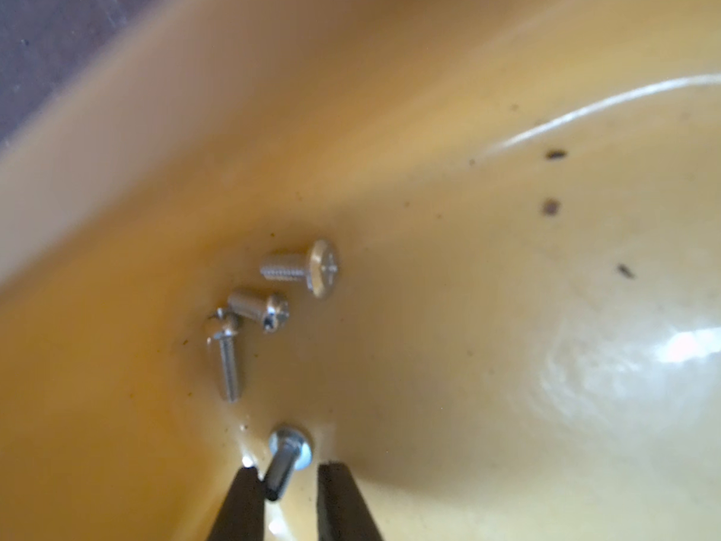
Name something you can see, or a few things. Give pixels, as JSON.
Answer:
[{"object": "storage box", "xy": [328, 60]}]

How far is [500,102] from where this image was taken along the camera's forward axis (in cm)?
7.2

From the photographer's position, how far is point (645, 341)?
3.23 inches

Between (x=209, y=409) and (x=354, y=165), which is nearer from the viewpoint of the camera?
(x=354, y=165)

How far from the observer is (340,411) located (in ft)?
0.314

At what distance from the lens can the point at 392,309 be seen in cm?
8.6

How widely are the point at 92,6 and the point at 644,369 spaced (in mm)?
131

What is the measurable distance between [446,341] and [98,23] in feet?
0.327

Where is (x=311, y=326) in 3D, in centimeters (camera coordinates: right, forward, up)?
(-1.1, 8.9, -1.2)

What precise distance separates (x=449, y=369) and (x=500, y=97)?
0.162 ft

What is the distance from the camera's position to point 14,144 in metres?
0.092

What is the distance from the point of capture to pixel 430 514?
0.334 ft

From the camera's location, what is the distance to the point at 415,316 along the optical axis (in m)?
0.086

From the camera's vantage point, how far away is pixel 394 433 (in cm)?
9.5

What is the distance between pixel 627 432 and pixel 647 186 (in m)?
0.044

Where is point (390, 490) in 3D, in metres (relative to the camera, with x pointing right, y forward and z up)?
(0.006, 0.101, -0.050)

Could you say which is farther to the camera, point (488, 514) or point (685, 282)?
point (488, 514)
